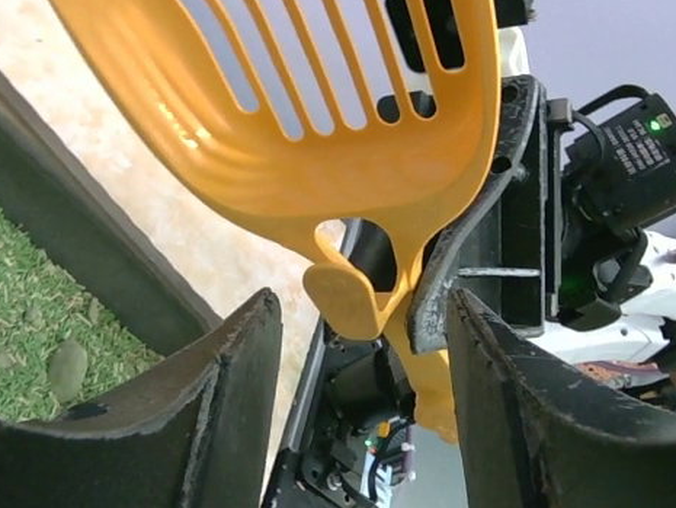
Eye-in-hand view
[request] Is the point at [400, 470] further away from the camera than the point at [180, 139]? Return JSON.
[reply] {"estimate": true}
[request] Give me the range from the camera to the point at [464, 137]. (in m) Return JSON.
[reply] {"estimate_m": 0.133}
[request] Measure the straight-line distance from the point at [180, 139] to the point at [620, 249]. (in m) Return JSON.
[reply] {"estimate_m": 0.257}
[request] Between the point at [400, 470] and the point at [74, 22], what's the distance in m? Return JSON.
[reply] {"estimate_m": 0.529}
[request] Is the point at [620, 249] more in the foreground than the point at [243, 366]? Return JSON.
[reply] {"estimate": false}
